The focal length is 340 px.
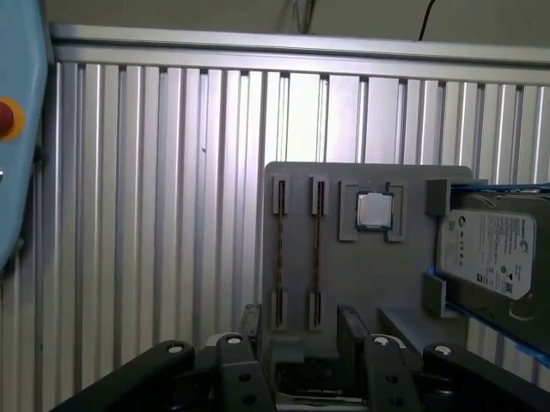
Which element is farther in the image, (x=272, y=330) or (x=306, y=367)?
(x=272, y=330)

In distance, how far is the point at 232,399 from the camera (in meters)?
0.08

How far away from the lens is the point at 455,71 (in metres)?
0.34

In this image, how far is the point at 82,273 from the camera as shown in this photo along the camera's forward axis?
1.111 ft

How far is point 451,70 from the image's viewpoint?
13.20 inches

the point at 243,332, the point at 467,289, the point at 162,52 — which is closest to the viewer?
the point at 243,332

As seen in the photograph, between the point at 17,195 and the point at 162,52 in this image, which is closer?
the point at 17,195

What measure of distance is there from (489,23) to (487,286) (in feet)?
0.86

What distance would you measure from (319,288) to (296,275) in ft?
0.09

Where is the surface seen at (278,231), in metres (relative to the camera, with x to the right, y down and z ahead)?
(0.002, 0.021, 0.333)

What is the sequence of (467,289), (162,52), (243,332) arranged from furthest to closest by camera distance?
(162,52)
(467,289)
(243,332)

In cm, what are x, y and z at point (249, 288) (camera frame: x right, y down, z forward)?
(-2.6, 8.0, 34.3)

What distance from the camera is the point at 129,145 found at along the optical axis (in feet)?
1.09

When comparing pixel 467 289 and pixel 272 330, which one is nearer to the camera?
pixel 467 289

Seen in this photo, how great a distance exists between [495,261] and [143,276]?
31.0 cm

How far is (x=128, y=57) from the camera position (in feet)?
1.08

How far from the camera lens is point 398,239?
32.6cm

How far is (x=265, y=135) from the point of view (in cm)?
33.5

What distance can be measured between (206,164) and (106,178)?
0.331 feet

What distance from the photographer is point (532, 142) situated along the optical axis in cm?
34.0

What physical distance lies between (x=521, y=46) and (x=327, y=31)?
7.53 inches

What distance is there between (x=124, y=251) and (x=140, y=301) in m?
0.05

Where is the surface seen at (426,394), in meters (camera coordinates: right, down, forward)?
(0.046, 0.057, 0.103)
